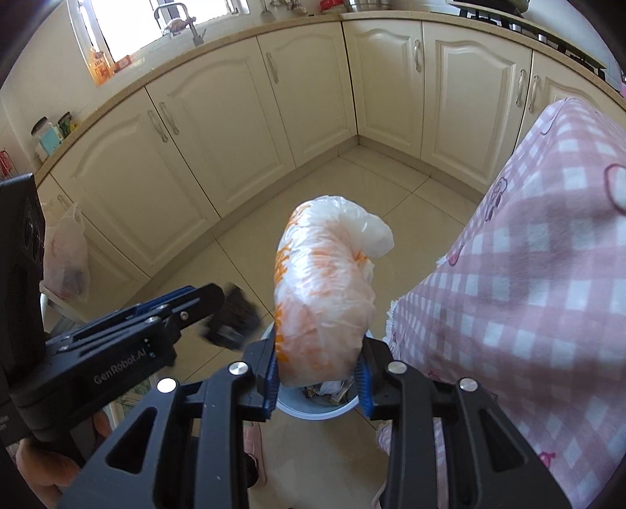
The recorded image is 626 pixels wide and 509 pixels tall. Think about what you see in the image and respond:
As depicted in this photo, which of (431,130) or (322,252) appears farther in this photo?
(431,130)

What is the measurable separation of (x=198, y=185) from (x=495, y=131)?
112.4 centimetres

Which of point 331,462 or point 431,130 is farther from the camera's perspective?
point 431,130

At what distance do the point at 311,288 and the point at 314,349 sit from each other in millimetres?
23

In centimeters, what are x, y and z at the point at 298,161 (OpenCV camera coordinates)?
(-8.0, -47.8, 107.3)

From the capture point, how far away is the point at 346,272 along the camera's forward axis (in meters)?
0.098

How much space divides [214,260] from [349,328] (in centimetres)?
99.0

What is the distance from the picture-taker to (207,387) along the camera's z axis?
0.065 m

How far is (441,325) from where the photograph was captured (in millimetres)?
159

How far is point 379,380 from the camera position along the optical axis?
0.240ft

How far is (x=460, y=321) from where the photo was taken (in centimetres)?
13.1

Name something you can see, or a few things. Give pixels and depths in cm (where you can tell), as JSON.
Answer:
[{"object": "bin", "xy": [317, 411]}, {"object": "orange-and-white plastic bag", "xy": [321, 290], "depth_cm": 8.9}, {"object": "filled plastic bag", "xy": [65, 255]}, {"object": "pink checked cloth", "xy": [528, 274]}]

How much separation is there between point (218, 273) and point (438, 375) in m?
0.905

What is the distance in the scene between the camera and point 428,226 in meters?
0.876

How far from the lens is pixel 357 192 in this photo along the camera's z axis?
104.4 centimetres

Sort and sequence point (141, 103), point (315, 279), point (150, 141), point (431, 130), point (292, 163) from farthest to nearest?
point (292, 163) → point (431, 130) → point (150, 141) → point (141, 103) → point (315, 279)

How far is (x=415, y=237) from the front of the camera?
0.858 metres

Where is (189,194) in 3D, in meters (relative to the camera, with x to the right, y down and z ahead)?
(-0.485, -0.261, 0.809)
